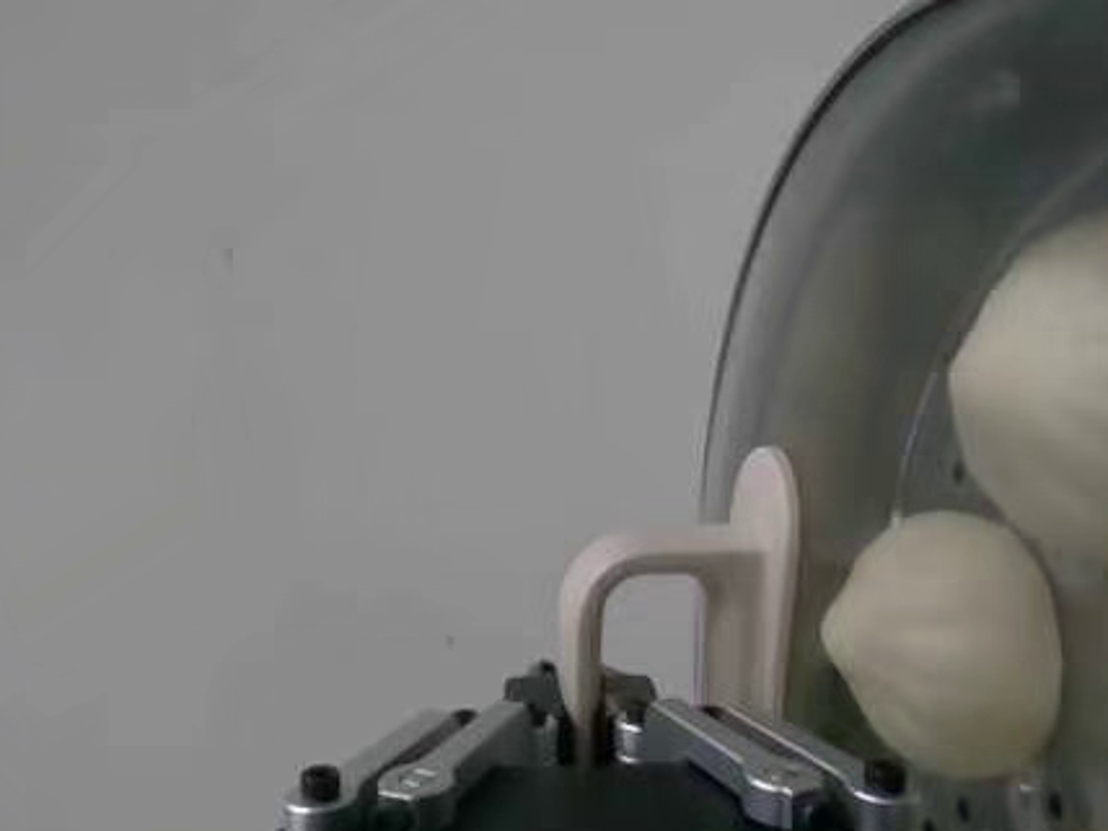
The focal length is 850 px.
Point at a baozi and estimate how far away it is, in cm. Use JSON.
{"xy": [941, 627], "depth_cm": 22.9}
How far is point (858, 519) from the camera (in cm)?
29.1
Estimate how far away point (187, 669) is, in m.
0.520
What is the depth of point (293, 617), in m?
0.520
